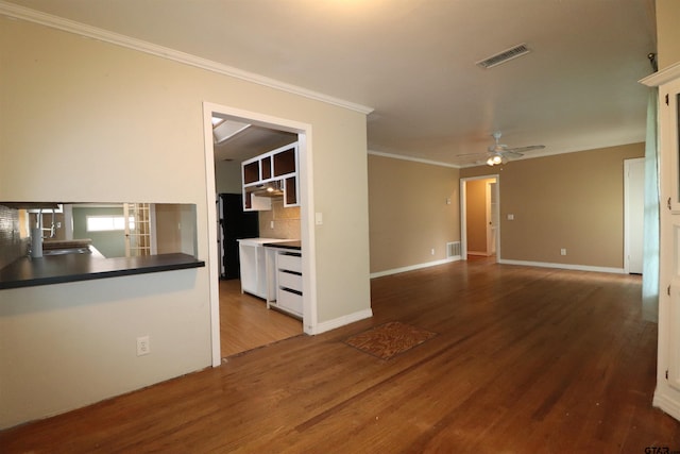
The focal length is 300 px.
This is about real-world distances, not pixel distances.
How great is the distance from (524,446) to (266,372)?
5.65ft

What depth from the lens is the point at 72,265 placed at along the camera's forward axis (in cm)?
224

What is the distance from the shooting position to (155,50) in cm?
217

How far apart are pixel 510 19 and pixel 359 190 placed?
79.0 inches

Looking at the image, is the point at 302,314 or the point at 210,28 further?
the point at 302,314

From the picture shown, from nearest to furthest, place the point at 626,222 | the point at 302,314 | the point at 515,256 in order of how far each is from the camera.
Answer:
1. the point at 302,314
2. the point at 626,222
3. the point at 515,256

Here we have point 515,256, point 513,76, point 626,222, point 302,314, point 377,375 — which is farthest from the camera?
point 515,256

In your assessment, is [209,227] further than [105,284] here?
Yes

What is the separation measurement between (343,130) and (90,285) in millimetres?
2603

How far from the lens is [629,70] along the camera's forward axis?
2748 millimetres

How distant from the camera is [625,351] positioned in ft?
8.39

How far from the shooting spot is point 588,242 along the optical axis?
5.98 metres

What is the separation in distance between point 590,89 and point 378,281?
3999mm

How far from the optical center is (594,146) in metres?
5.82

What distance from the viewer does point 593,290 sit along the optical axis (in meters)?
4.52

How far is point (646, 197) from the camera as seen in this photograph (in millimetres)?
2602

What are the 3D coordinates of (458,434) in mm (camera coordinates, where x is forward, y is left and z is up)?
(1646, -644, -1127)

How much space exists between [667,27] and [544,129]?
3.30 meters

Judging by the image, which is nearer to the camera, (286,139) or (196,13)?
(196,13)

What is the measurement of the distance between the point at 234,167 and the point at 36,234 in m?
3.92

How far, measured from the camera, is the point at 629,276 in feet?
17.6

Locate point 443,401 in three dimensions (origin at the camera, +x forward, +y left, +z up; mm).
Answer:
(1939, -664, -1117)

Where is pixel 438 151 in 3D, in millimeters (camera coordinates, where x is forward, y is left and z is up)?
(6199, -2014, 1546)
